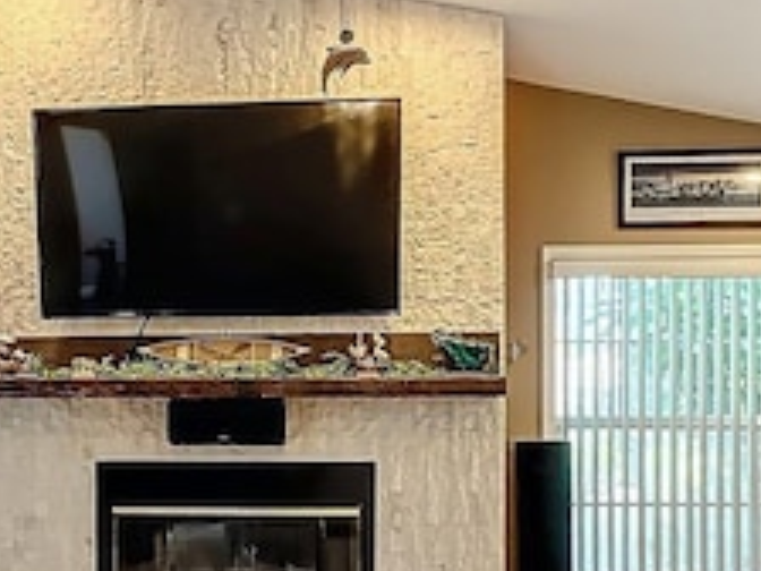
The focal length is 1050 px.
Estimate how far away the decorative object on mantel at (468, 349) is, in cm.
428.9
